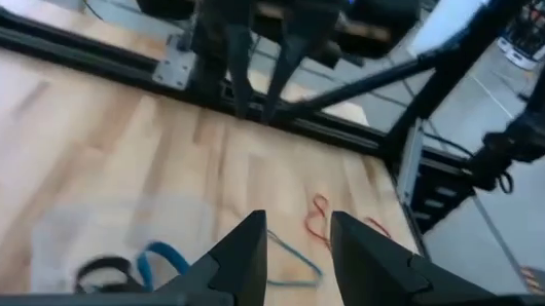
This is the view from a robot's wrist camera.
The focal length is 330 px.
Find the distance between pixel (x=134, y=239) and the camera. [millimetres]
345

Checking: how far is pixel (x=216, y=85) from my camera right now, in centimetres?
54.7

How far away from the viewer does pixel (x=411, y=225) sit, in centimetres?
53.4

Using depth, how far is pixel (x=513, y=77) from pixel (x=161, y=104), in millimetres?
4586

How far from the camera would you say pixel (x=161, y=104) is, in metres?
0.523

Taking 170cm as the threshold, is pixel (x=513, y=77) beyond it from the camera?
yes

